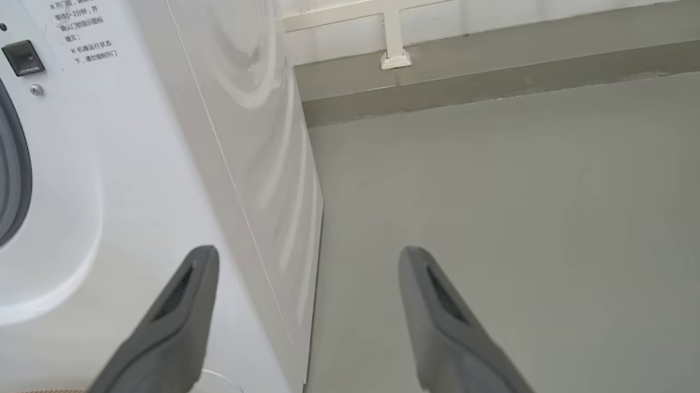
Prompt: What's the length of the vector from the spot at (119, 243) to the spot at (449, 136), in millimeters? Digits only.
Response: 755

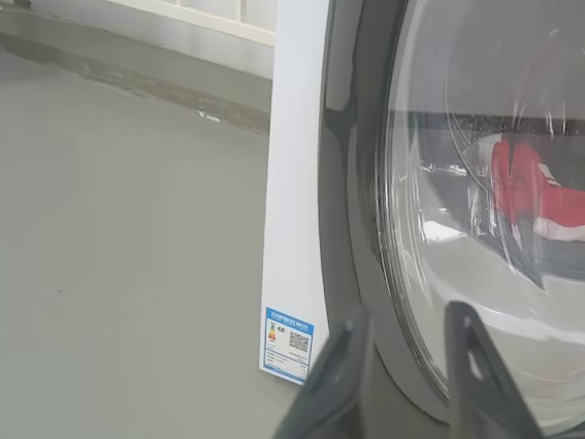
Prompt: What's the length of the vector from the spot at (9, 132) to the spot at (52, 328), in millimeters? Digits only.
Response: 726

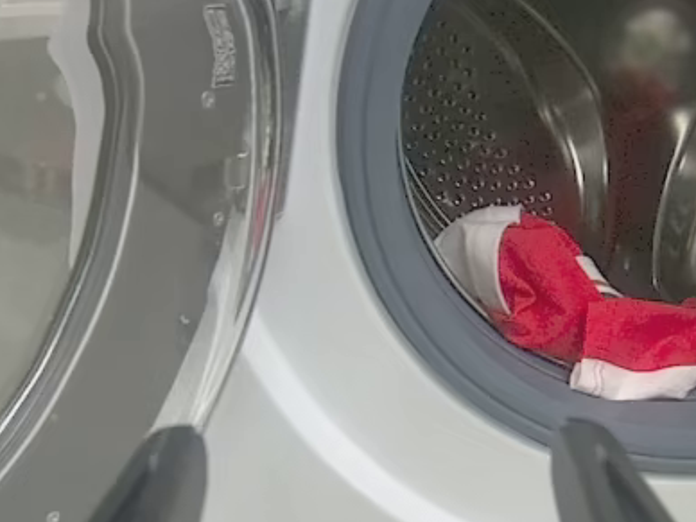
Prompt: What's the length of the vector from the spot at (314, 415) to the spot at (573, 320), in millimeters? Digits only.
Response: 159

